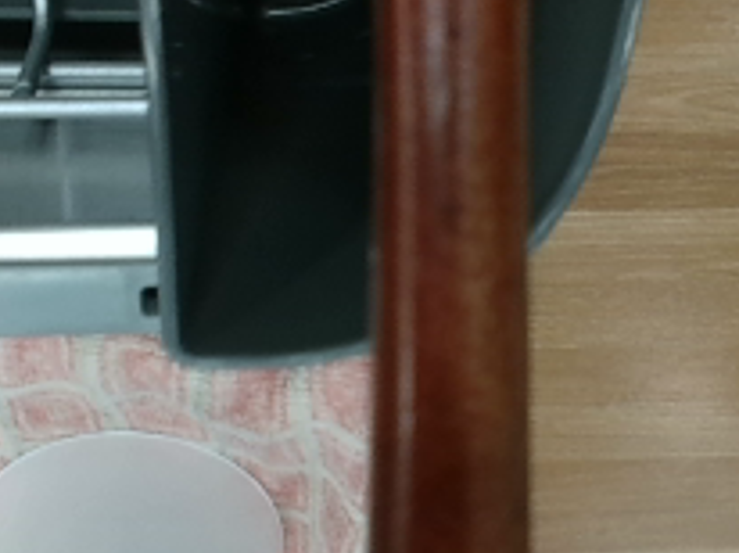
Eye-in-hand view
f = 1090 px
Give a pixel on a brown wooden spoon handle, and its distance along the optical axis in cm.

(439, 307), 7.8 cm

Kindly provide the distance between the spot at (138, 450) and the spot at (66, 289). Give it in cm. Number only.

6.4

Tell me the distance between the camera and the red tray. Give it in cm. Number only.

Not in the image.

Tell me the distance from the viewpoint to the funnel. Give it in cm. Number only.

Not in the image.

